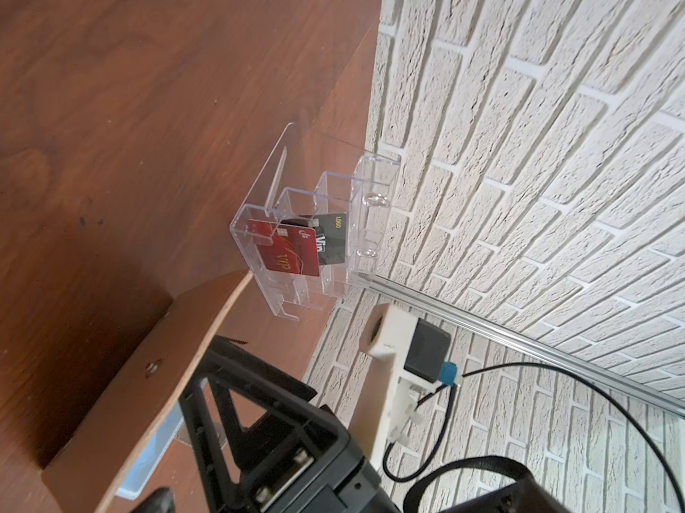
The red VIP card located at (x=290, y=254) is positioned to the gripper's left.
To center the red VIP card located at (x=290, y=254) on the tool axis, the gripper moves 52 millimeters left and 21 millimeters down.
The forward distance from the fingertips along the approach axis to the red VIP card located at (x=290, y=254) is 236 millimeters.
